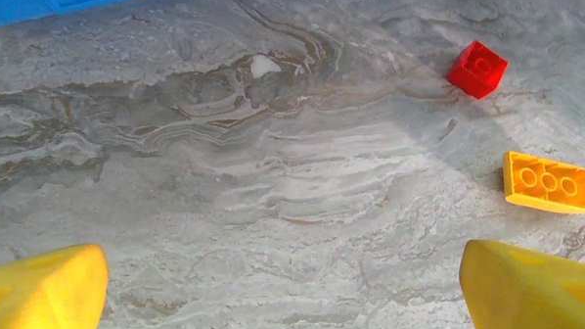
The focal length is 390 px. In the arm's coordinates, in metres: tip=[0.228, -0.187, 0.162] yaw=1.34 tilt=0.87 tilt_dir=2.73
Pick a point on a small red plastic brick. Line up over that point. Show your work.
Small red plastic brick: pixel (477, 72)
Where the gripper would land: (231, 276)
Gap right in the image ≈ 0.178 m
Gap up in the image ≈ 0.143 m
Image right, in the arm's axes = (cos(yaw), sin(yaw)) = (cos(1.34), sin(1.34)) = (0.229, 0.973)
Image up, in the arm's axes = (-sin(yaw), cos(yaw)) = (-0.973, 0.229)
Move = gap right × image right + gap up × image up = 0.178 × (0.229, 0.973) + 0.143 × (-0.973, 0.229) = (-0.098, 0.206) m
Goal = tip + move = (0.228, -0.187) + (-0.098, 0.206) = (0.130, 0.019) m
Length of the move = √((-0.098)² + 0.206²) = 0.228 m
Lined up before moving (within 0.02 m)? 0.228 ≥ 0.02, so no
